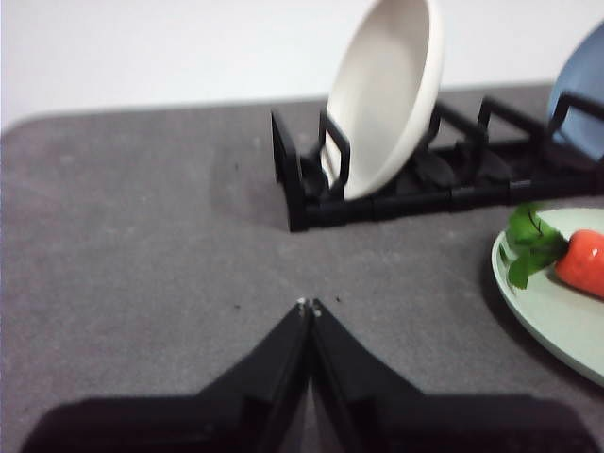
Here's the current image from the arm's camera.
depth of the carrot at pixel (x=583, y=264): 29.2 cm.
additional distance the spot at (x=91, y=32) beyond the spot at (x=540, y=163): 15.6 cm.
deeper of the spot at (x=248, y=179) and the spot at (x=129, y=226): The spot at (x=248, y=179).
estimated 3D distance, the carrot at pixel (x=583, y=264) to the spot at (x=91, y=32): 69.1 cm.
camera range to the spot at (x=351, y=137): 44.5 cm.
